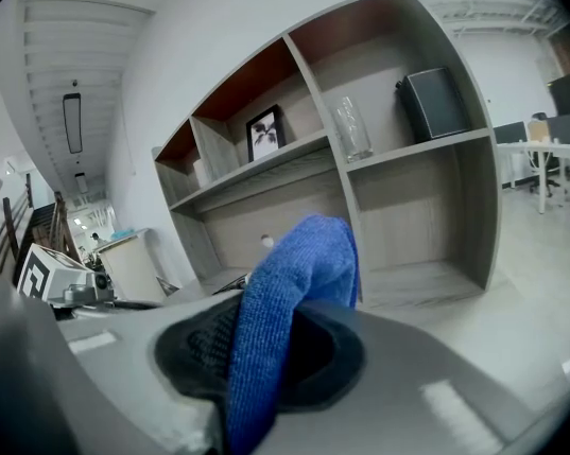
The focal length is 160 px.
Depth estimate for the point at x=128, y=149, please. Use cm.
102 cm.
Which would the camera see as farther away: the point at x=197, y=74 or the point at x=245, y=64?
The point at x=197, y=74.
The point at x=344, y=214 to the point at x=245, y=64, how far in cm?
42 cm.
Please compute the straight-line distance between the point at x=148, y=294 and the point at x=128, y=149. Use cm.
138 cm.
